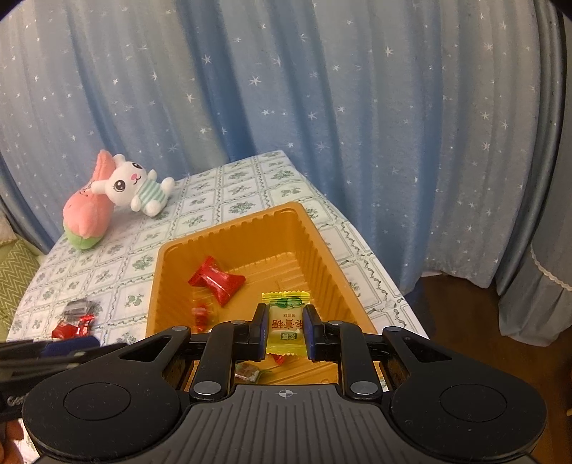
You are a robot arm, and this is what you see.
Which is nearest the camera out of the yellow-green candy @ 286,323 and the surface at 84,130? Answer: yellow-green candy @ 286,323
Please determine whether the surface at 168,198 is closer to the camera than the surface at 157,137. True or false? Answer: true
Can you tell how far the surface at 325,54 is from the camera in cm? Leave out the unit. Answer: 59.3
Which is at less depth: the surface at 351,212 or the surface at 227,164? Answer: surface at 227,164
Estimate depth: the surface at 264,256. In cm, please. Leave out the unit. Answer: 39.1
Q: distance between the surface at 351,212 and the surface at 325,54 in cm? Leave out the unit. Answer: 53.8
